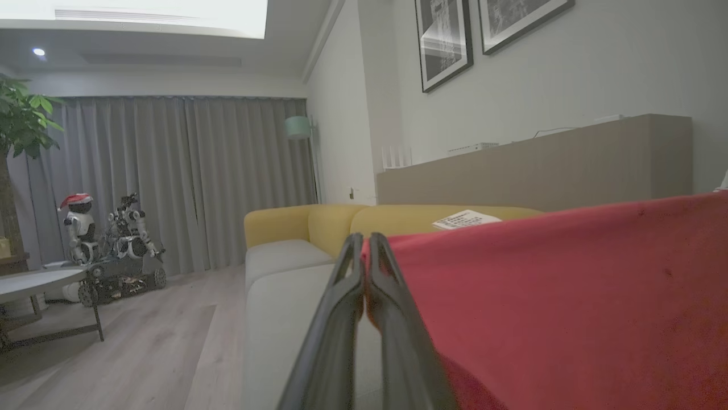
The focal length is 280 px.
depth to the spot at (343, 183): 2.6 m
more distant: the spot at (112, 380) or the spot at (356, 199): the spot at (356, 199)
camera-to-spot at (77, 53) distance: 2.6 m
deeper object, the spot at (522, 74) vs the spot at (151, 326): the spot at (151, 326)
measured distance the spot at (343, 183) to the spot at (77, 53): 2.9 m
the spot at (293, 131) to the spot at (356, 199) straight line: 1.3 m
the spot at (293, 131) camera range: 3.1 m
